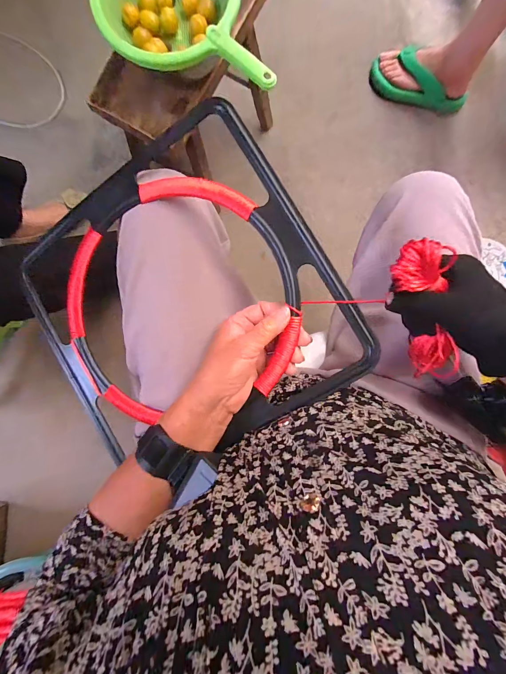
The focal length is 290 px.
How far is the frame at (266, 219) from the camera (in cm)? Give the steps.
Edges: (121, 167), (274, 421)
Physical span ≈ 33.5 cm
Span in the image = √((274 - 121)² + (421 - 167)²) = 297 px
Distance from the camera = focal length × physical span / span in the image = 290 × 33.5 / 297 = 32.7 cm
